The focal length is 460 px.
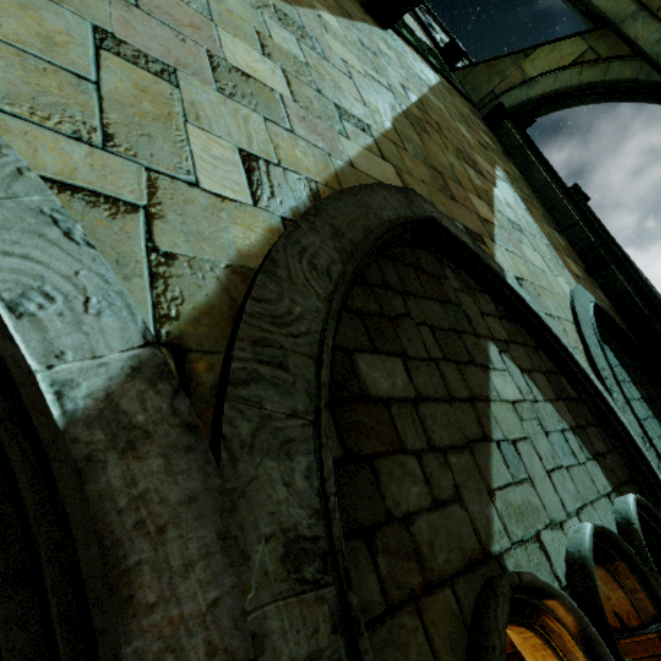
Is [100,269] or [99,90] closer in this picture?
[100,269]

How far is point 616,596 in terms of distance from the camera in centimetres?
261

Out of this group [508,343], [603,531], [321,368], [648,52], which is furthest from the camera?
[648,52]

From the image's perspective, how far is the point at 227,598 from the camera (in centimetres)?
107

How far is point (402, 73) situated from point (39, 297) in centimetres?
645

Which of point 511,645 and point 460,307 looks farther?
point 511,645

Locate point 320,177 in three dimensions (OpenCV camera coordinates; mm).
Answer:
(-54, -895, 2608)

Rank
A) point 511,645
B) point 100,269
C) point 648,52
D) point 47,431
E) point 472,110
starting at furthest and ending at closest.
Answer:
point 472,110
point 511,645
point 648,52
point 100,269
point 47,431

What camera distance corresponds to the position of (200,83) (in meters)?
2.25

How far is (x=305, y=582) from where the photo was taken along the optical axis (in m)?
1.20

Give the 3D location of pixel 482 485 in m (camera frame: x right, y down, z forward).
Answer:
(0.71, 0.70, 2.17)

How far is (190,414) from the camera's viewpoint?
123 cm

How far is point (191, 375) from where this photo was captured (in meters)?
1.37

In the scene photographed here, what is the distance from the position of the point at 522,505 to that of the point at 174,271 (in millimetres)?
1974

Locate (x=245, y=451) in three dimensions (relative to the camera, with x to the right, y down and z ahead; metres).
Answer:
(-0.22, 0.31, 1.28)

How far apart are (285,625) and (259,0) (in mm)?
4185

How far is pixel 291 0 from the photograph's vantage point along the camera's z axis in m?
4.24

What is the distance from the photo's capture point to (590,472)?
3.15 metres

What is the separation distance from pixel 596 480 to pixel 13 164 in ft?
11.7

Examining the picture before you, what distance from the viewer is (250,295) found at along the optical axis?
161cm

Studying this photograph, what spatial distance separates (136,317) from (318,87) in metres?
2.87

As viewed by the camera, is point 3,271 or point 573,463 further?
point 573,463

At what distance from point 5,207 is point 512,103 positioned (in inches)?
422
